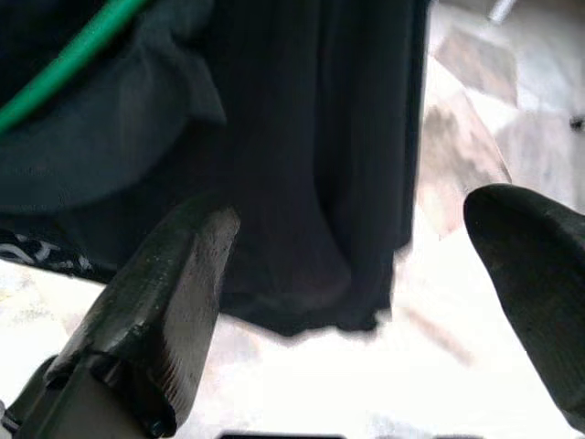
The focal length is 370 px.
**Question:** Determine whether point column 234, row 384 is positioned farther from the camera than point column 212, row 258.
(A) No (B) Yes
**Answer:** B

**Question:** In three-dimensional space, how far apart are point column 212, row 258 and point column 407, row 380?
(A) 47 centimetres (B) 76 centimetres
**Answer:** B

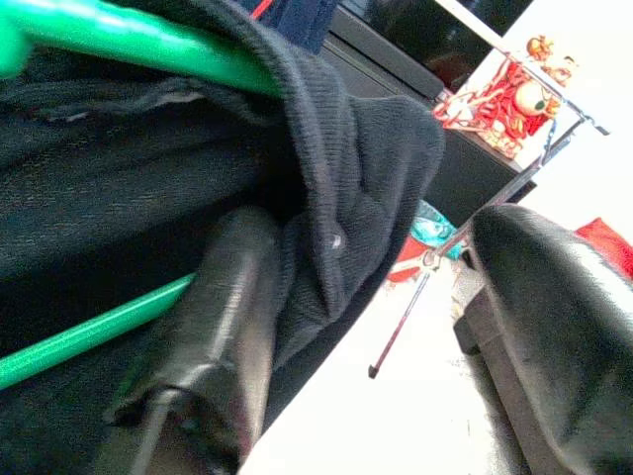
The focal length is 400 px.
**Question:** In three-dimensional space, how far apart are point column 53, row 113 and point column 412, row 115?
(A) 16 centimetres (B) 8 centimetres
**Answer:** B

